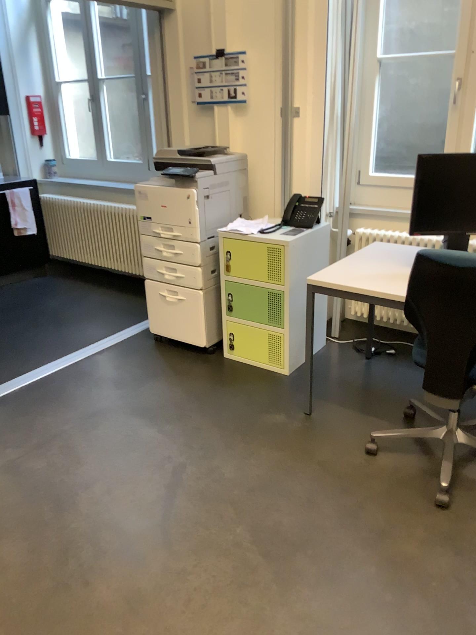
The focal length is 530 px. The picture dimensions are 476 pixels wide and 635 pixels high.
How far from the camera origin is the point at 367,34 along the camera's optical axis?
3270mm

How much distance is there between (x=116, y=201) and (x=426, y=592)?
388 cm

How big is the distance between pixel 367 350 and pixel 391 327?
0.39m

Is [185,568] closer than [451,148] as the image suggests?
Yes

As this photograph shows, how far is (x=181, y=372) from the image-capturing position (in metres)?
3.16

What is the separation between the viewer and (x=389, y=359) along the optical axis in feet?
10.7

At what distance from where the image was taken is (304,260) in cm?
295

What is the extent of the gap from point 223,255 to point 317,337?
0.78 metres

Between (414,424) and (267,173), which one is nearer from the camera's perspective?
(414,424)

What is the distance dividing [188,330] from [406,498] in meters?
1.74

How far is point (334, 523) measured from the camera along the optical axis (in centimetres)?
198

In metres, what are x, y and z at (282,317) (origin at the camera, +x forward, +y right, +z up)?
(2.94, 0.26, -0.04)

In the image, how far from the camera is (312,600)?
1.68 m

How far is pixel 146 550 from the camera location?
1878mm

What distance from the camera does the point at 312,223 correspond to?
3059mm

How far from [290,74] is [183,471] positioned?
2.29 metres

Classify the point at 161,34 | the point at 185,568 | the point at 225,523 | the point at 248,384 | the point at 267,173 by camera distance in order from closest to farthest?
the point at 185,568 → the point at 225,523 → the point at 248,384 → the point at 267,173 → the point at 161,34

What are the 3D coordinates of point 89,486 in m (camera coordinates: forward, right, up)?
(2.21, -0.62, -0.74)

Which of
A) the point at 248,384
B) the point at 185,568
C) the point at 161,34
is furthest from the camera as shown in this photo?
the point at 161,34

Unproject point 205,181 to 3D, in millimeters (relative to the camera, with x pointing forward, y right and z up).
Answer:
(3053, -181, 751)

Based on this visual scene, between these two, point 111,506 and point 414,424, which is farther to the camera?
point 414,424

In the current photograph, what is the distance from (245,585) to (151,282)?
2053mm

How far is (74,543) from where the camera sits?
192 cm
